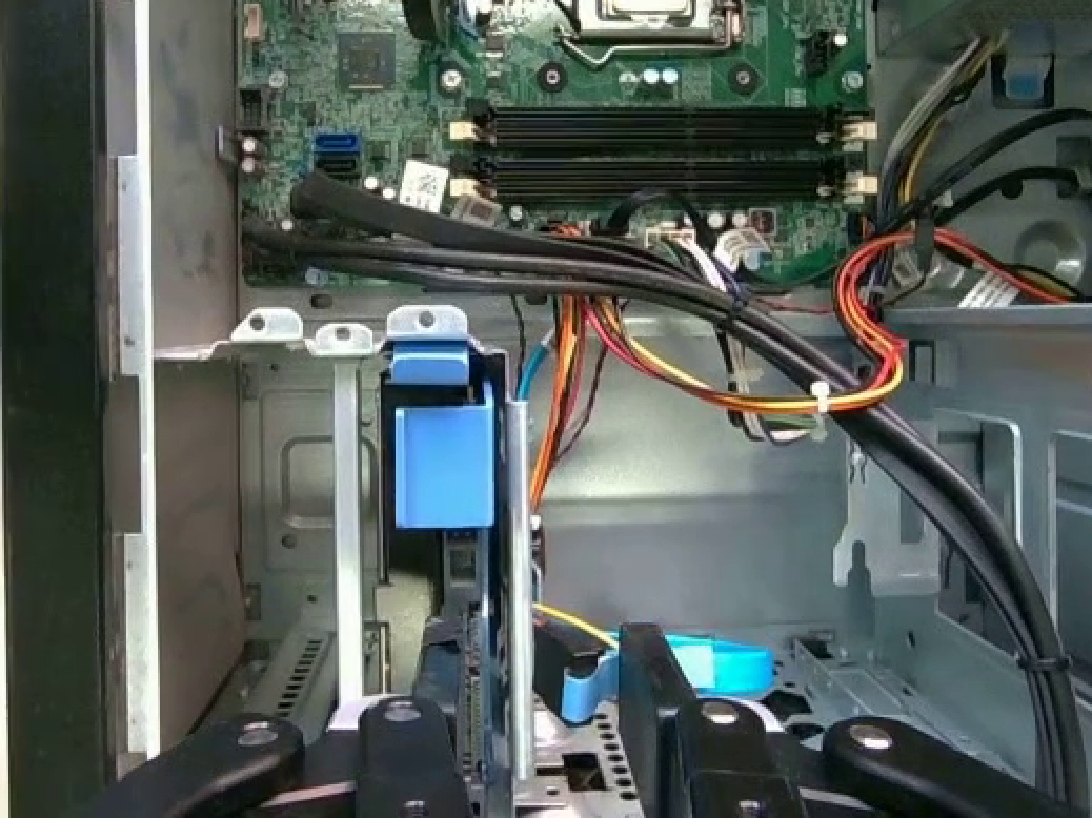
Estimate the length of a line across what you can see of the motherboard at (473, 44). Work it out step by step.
Real size ≈ 24.4 cm
Opposite edges: (240, 44), (865, 44)
Apparent size = 865 − 240 = 625 px
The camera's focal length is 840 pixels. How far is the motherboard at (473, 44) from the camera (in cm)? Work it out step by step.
Distance from the camera = focal length × real size / apparent size = 840 × 24.4 / 625 = 32.8 cm
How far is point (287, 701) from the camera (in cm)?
25.8
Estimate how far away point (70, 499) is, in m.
0.159
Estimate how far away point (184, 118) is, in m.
0.254
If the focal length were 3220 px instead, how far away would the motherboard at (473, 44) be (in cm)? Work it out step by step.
Distance from the camera = focal length × real size / apparent size = 3220 × 24.4 / 625 = 125.7 cm
